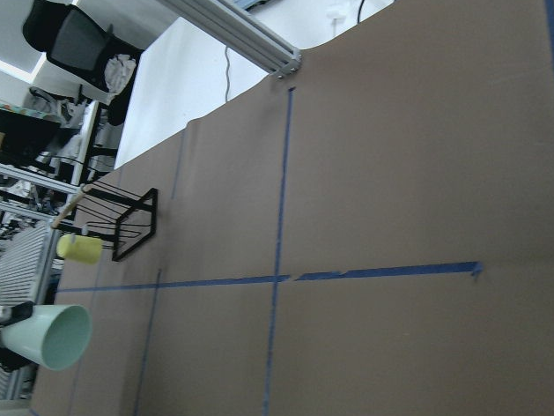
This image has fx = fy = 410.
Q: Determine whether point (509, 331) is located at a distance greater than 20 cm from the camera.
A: Yes.
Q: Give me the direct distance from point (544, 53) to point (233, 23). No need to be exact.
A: Looks like 43 cm.
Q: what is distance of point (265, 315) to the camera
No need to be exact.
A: I'd estimate 62 cm.
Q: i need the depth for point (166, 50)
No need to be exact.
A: Maybe 166 cm.
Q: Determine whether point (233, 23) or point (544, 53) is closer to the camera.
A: Point (544, 53) is in front.
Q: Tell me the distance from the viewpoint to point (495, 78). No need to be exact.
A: 45 cm or so.
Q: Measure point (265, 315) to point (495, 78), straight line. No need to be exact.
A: That's roughly 44 cm.
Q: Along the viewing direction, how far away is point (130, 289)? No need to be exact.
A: I'd say 101 cm.
